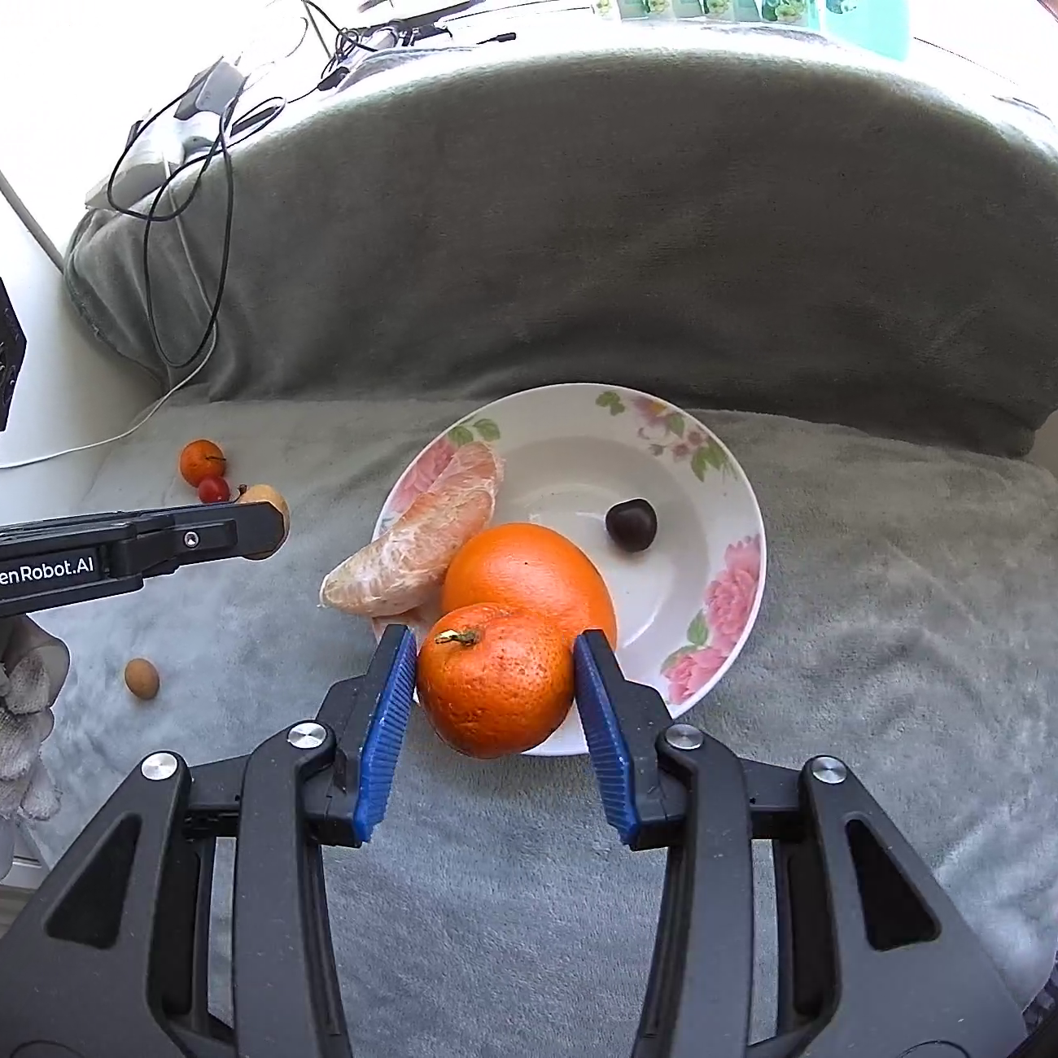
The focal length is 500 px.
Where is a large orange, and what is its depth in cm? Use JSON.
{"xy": [526, 570], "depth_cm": 17.4}
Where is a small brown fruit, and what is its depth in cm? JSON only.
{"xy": [142, 678], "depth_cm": 25.6}
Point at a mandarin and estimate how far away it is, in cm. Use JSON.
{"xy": [493, 701], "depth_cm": 10.3}
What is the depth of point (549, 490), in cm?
25.4
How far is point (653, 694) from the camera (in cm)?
9.2
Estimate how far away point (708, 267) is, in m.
0.21
